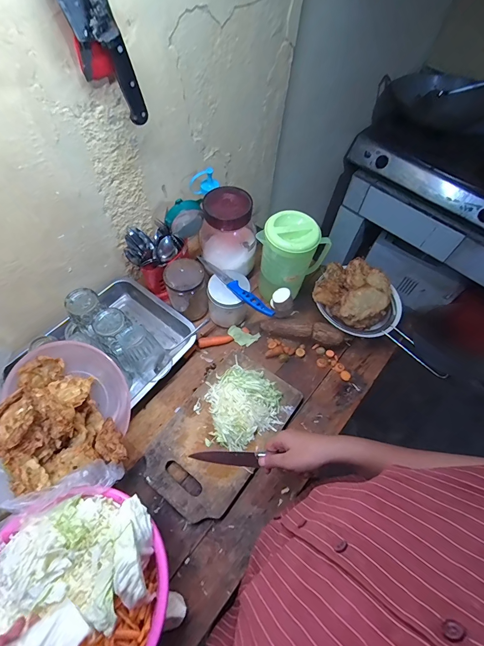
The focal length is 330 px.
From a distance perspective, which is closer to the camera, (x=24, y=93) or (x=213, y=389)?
(x=24, y=93)

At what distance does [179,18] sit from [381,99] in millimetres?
961

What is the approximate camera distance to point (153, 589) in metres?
0.46

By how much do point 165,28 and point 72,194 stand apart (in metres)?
0.31

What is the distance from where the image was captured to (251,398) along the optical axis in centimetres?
63.0

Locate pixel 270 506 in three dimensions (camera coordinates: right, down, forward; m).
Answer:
(0.049, 0.321, 0.571)

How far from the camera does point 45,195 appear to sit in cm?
53.8

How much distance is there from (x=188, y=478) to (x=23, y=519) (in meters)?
0.25

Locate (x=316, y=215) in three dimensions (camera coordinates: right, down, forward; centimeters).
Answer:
(37.6, -54.0, 163.5)

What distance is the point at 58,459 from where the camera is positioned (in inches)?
19.95

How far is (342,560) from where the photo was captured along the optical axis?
0.804 feet

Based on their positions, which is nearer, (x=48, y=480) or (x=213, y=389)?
(x=48, y=480)

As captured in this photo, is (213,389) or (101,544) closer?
(101,544)

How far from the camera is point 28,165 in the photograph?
0.49m

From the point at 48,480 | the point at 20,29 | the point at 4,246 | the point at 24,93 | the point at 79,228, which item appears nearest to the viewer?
the point at 20,29

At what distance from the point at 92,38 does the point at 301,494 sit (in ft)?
2.48

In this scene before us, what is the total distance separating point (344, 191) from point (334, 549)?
58.06 inches

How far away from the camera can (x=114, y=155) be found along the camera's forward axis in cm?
58.6

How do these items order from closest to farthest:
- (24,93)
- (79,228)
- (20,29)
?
(20,29)
(24,93)
(79,228)

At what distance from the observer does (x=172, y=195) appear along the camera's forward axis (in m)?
0.75

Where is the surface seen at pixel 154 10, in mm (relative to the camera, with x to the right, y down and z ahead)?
(-133, -474, 494)

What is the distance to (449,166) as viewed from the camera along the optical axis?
1254mm

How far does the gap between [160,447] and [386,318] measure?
0.54 meters
